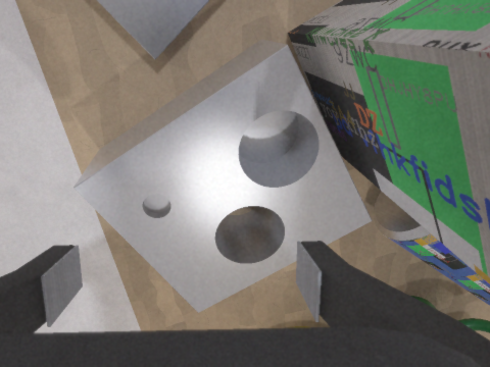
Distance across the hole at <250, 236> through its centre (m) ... 0.039m
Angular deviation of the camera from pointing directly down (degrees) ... 28°
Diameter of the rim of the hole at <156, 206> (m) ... 0.014m
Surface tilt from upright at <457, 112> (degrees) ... 0°
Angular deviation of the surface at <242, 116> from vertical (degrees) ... 90°
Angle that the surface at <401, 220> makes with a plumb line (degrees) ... 0°
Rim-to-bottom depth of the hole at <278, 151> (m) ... 0.032m
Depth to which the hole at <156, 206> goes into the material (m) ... 0.005m
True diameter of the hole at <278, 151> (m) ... 0.040m
